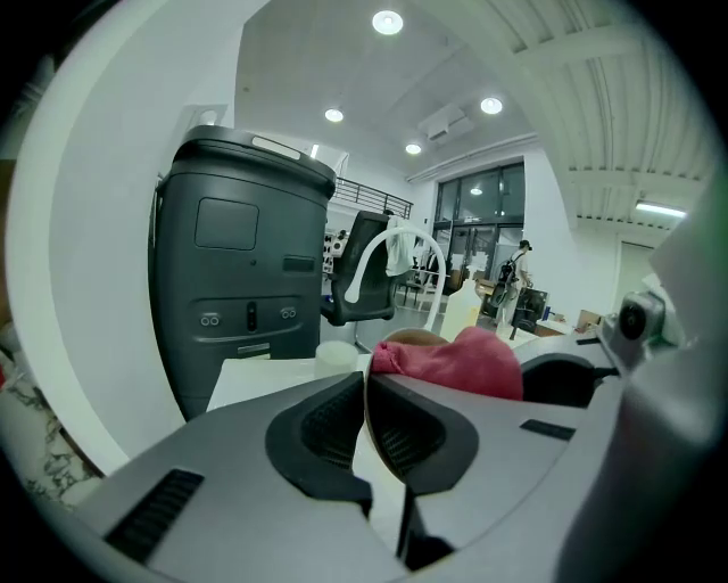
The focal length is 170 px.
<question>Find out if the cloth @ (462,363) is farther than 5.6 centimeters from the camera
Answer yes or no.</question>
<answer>yes</answer>
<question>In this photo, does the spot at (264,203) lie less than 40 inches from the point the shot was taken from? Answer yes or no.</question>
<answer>yes</answer>
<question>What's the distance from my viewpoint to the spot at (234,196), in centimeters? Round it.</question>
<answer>Approximately 35 centimeters.</answer>
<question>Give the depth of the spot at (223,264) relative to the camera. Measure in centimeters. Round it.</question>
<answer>Close to 37 centimeters.</answer>
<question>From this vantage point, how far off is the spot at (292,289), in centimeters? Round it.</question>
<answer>Maybe 54 centimeters.</answer>
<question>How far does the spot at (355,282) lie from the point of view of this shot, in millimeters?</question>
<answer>Depth: 354 millimeters.</answer>
